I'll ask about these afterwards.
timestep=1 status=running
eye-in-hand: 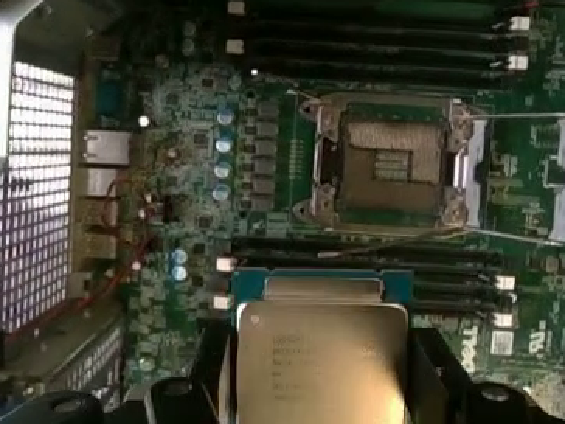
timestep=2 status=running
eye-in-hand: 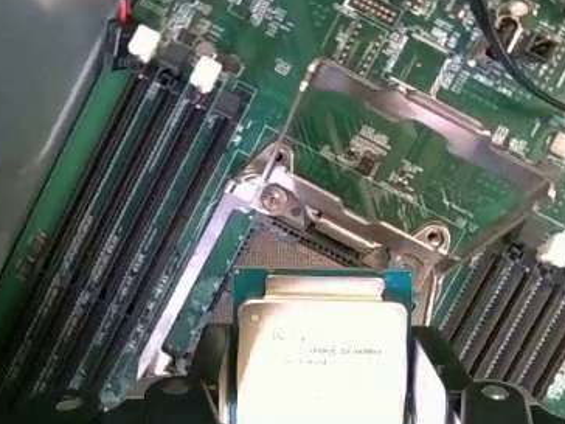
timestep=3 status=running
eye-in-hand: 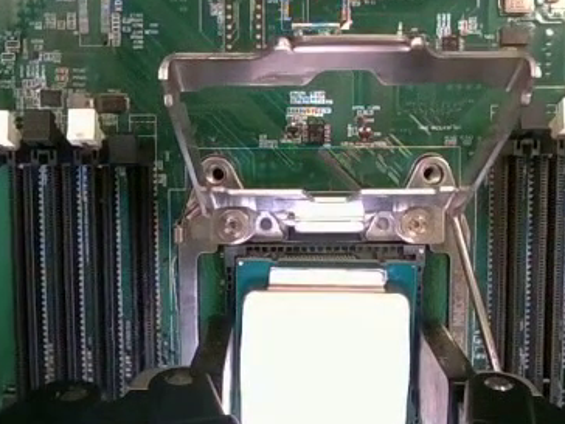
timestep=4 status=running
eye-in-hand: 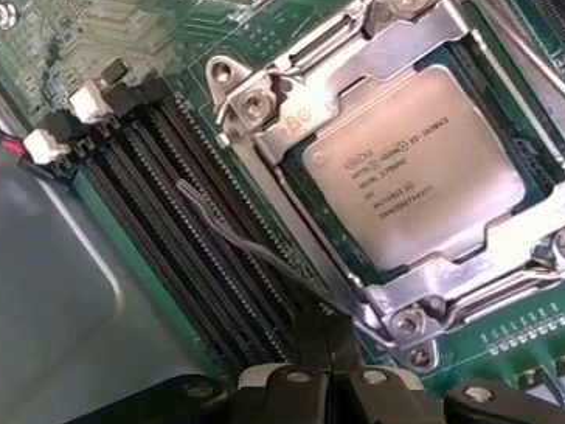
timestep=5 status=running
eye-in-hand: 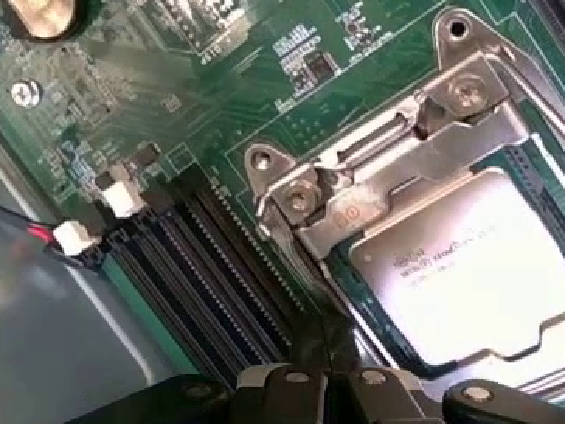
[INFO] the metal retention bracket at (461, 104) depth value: 0.132 m
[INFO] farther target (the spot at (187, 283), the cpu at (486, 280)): the spot at (187, 283)
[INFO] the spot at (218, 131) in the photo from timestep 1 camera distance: 0.341 m
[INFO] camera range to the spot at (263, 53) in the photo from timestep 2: 0.193 m
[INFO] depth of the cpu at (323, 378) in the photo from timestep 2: 0.141 m
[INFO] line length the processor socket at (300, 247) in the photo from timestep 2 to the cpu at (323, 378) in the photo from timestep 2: 0.060 m
